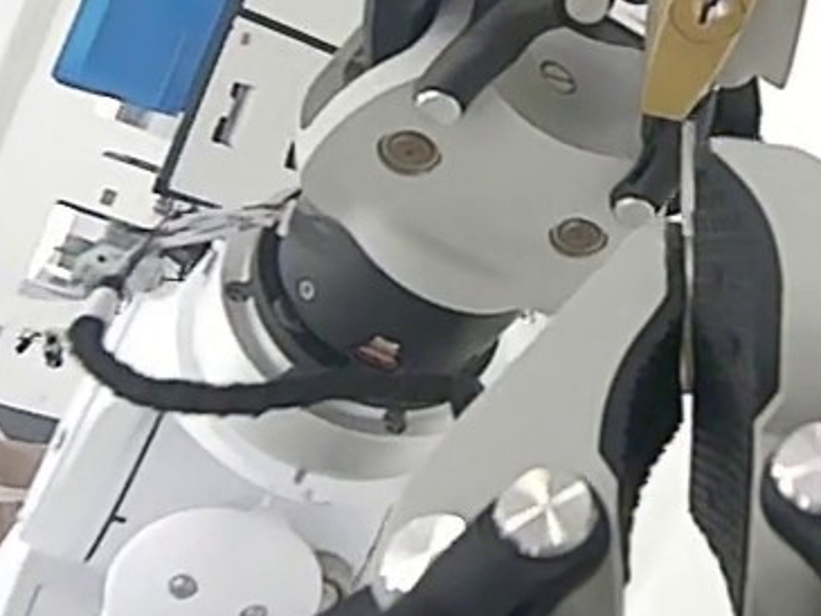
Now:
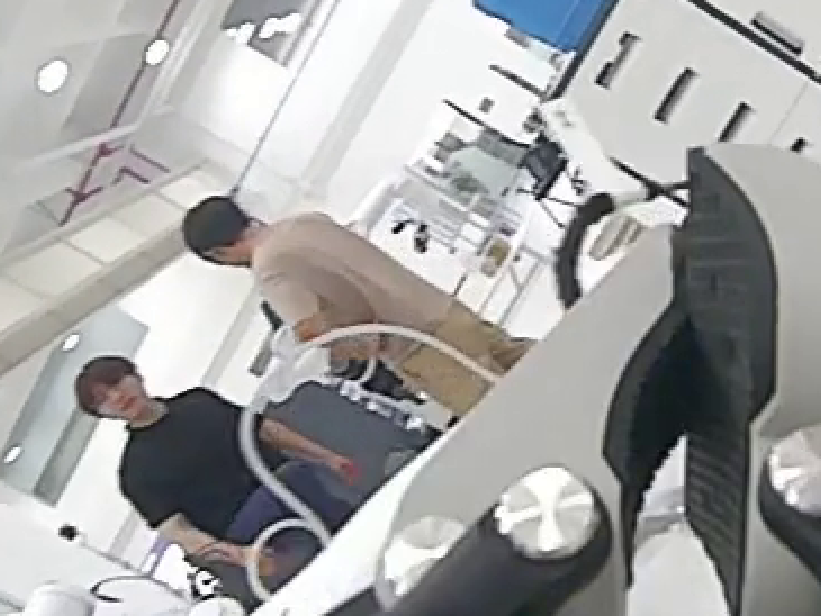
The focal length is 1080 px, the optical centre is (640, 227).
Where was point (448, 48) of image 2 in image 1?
[49, 141]
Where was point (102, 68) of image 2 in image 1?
out of view
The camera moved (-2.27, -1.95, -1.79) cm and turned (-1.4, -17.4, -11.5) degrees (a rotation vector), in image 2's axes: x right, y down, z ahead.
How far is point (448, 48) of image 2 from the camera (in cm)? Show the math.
In image 1: (49, 141)
Lens distortion: too large to triangulate
Estimated depth ≈ 619.2 cm
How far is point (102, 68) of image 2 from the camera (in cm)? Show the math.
In image 1: out of view, so can't triangulate
Estimated depth ≈ 603.2 cm
